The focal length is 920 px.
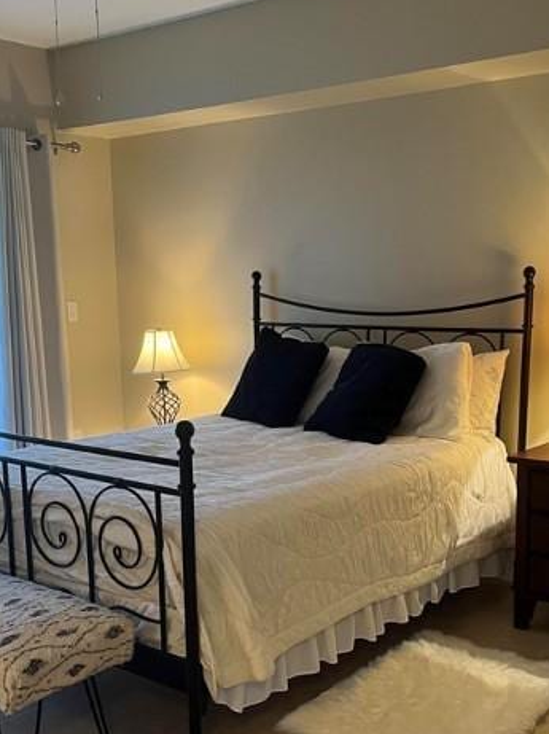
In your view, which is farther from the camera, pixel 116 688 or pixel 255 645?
pixel 116 688

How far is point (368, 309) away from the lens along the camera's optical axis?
4.61 meters

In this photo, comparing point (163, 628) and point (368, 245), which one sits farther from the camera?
point (368, 245)

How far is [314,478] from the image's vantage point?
3.20 m

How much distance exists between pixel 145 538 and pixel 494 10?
246 centimetres

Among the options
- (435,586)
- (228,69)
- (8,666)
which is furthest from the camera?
(228,69)

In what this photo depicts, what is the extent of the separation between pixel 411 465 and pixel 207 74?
231 centimetres

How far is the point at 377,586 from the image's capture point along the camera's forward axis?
3242 mm

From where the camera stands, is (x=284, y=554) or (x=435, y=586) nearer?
(x=284, y=554)

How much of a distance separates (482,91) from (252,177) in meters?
1.36

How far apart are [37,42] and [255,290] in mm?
1772

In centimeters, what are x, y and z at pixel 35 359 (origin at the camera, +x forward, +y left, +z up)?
(505, 130, 4)

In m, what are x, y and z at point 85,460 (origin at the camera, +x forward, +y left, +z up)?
(3.49, 0.72, -0.36)

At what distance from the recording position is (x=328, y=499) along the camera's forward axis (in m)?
3.08

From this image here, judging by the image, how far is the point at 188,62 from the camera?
186 inches

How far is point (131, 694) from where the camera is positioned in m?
3.12

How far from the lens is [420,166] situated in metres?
4.38

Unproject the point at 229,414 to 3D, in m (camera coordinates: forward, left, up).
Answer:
(4.50, 0.22, -0.24)

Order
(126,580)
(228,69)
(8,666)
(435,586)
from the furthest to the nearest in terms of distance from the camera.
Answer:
(228,69), (435,586), (126,580), (8,666)

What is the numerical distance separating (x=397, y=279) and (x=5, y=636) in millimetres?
2711

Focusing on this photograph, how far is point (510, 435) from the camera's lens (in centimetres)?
418

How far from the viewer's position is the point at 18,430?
499 centimetres

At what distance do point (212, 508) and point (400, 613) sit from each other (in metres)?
1.02
